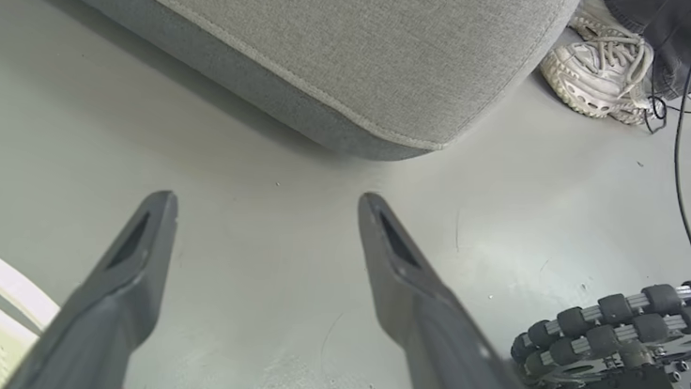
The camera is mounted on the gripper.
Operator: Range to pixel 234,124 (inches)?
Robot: Around 19.4 inches
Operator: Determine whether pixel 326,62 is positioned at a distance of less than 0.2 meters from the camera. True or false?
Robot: False
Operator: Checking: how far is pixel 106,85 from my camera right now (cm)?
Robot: Around 43.2 centimeters
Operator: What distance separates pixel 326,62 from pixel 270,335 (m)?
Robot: Around 0.239 meters
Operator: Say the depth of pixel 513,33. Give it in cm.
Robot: Around 35.9 centimeters
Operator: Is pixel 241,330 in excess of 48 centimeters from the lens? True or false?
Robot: False
